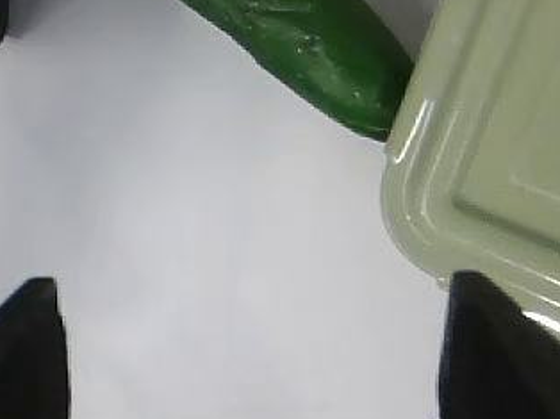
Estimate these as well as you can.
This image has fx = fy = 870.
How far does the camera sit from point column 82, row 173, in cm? Roughly 38.8 cm
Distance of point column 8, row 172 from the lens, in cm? Roughly 40.6 cm
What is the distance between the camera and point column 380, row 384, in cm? Roughly 34.0 cm
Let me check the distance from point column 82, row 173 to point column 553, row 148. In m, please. Roughly 0.217 m
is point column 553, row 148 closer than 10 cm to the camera Nope
